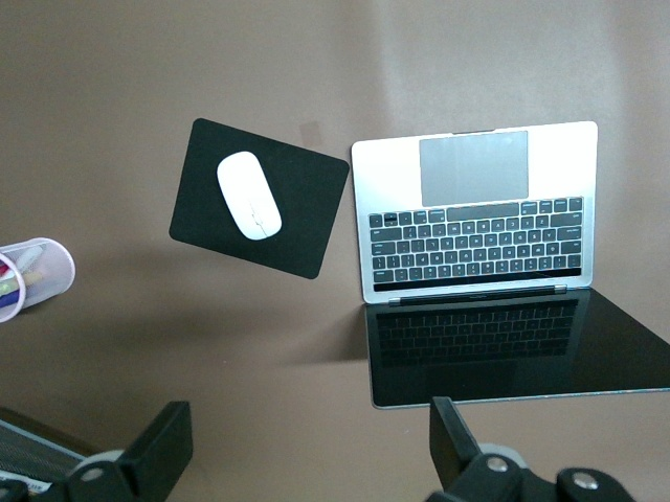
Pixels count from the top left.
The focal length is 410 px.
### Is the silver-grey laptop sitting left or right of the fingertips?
right

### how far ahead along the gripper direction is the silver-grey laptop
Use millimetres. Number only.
358

